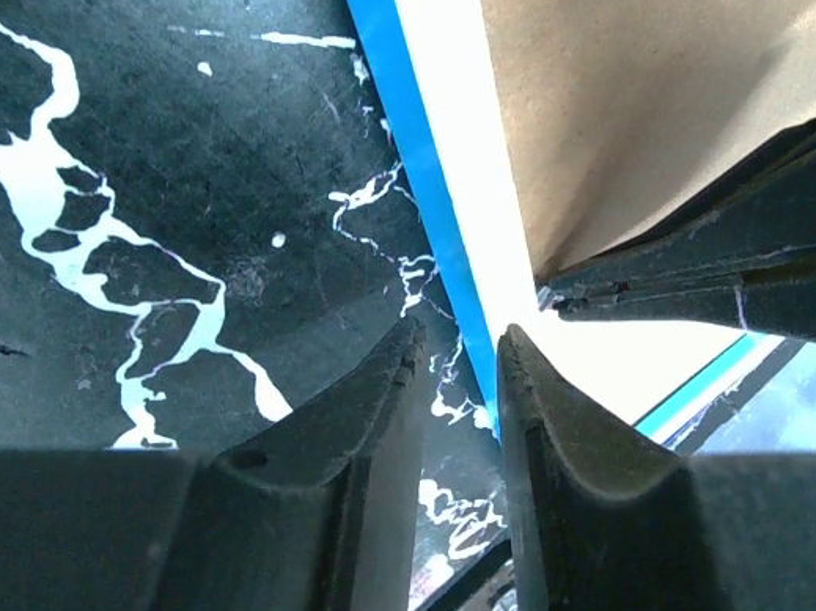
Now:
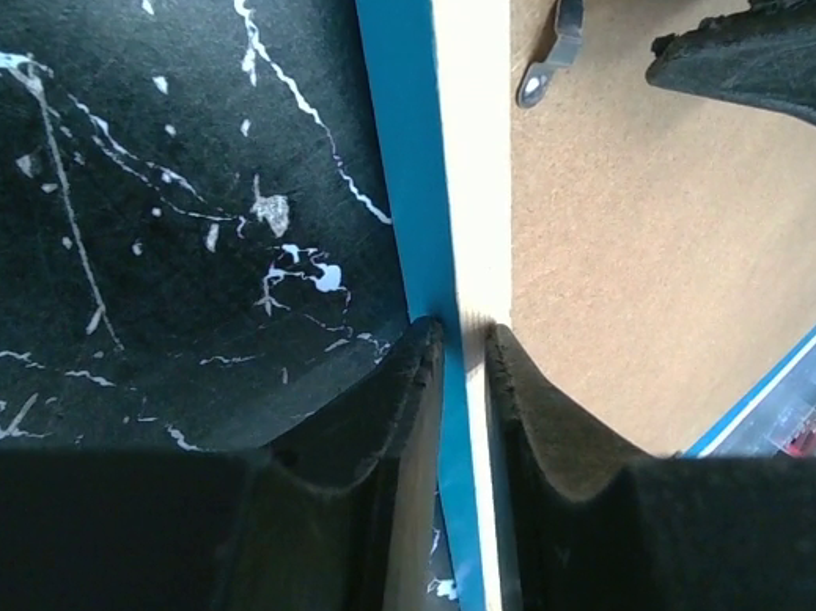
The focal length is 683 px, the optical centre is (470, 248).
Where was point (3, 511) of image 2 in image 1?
on the gripper
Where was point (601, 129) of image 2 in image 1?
out of view
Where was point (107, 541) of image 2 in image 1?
on the gripper
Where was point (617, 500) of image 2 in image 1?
on the gripper
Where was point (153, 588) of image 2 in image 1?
on the gripper
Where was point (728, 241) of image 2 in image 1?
out of view
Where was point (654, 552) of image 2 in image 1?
on the gripper
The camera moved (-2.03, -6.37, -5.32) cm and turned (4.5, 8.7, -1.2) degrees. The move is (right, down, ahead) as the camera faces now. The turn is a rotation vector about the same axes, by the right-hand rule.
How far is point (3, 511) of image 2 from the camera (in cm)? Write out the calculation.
Same point in image 1: it moves with the camera, so can't triangulate
Estimated depth ≈ 3.2 cm
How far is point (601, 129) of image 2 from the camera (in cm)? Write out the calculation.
Same point in image 1: out of view, so can't triangulate
Estimated depth ≈ 15.3 cm
